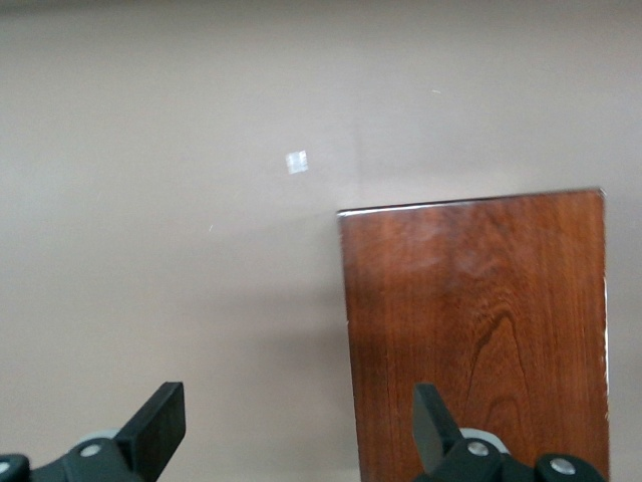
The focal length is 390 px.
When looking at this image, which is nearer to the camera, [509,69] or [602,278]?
[602,278]

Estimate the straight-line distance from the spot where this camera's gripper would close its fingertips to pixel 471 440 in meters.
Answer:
0.074

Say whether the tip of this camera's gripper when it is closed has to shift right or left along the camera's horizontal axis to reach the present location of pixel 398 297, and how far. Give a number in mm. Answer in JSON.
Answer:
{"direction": "right", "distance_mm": 85}

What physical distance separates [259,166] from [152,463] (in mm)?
501

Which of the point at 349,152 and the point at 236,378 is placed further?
the point at 236,378

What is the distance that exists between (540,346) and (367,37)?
1.528ft

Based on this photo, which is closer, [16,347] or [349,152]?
[349,152]

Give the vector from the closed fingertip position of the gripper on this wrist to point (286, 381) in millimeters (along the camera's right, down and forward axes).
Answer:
(-50, 153, 452)

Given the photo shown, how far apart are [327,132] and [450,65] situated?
202mm

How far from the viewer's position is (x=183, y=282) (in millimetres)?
608

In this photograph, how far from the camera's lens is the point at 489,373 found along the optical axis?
391 mm

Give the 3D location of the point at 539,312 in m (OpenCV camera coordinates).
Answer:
(0.213, 0.067, 0.383)

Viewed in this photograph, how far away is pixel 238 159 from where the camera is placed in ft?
1.923

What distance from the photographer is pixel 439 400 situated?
13.1 cm

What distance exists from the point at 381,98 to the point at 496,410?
431 mm

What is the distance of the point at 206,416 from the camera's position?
62.8 cm

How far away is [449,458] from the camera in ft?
0.334

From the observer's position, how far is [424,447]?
0.438 feet

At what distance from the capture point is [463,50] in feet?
1.832

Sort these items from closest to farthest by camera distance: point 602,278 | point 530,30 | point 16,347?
point 602,278, point 530,30, point 16,347

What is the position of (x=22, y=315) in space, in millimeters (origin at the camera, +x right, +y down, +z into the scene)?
(-489, 114, 625)

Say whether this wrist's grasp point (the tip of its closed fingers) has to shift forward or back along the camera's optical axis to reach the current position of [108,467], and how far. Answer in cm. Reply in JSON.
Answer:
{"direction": "back", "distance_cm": 6.6}

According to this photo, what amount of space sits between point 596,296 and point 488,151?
0.271m

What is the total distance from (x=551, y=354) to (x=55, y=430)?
74.6 cm

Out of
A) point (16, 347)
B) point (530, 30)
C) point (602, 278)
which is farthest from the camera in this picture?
point (16, 347)

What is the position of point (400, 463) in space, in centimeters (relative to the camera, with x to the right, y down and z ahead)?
(8.0, 22.9, 40.5)

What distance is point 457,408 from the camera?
1.300 feet
